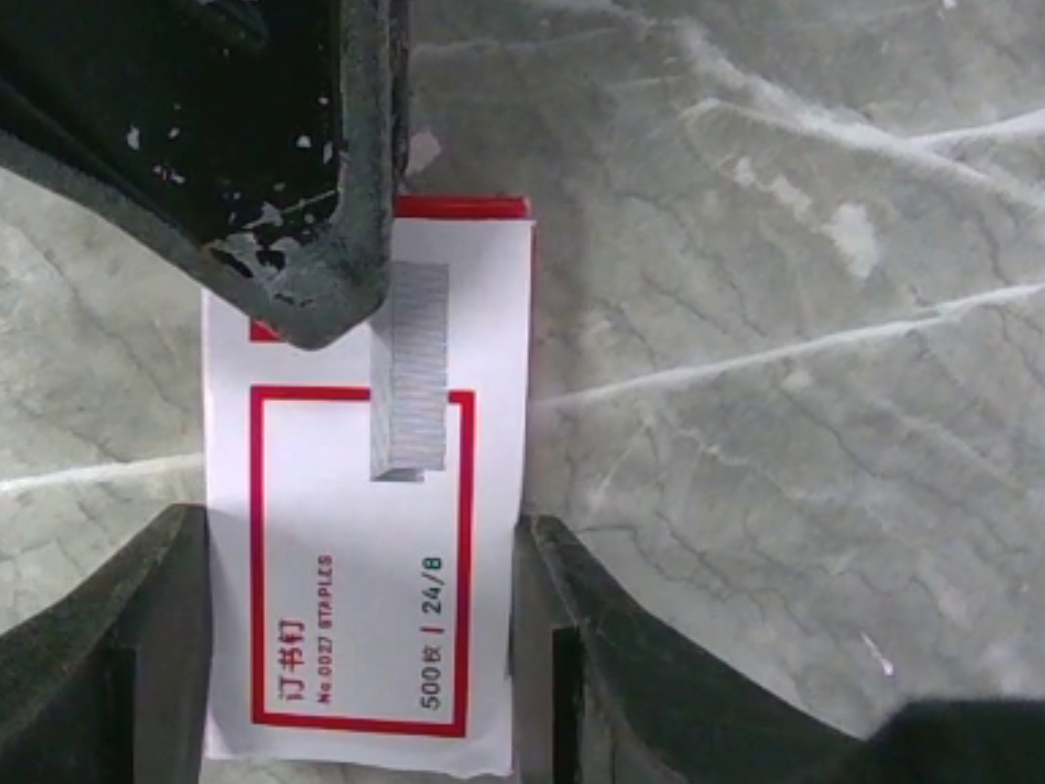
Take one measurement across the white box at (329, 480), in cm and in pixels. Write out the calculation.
Physical span ≈ 3.8 cm
Edge pixels: (208, 475), (521, 489)
Apparent span = √((521 − 208)² + (489 − 475)²) = 313 px
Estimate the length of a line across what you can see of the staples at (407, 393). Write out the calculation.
Physical span ≈ 2.6 cm
Edge pixels: (406, 481), (411, 263)
Apparent span = √((411 − 406)² + (481 − 263)²) = 218 px
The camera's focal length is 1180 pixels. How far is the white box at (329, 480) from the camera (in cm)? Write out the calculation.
Depth = focal length × physical span ÷ apparent span = 1180 × 3.8 ÷ 313 = 14.3 cm
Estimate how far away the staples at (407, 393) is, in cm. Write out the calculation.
Depth = focal length × physical span ÷ apparent span = 1180 × 2.6 ÷ 218 = 14.1 cm
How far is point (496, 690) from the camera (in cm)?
14.3
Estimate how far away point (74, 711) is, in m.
0.086
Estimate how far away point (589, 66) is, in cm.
14.5
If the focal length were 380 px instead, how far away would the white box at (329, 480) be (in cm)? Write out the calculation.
Depth = focal length × physical span ÷ apparent span = 380 × 3.8 ÷ 313 = 4.6 cm
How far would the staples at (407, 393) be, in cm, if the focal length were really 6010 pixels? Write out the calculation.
Depth = focal length × physical span ÷ apparent span = 6010 × 2.6 ÷ 218 = 71.7 cm
